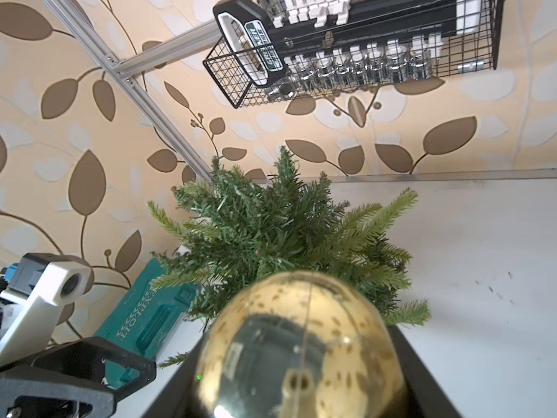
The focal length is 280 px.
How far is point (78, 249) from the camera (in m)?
0.702
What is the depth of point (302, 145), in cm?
72.2
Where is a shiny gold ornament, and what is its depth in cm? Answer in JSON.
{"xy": [322, 394], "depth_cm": 5.9}
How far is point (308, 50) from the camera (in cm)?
34.9
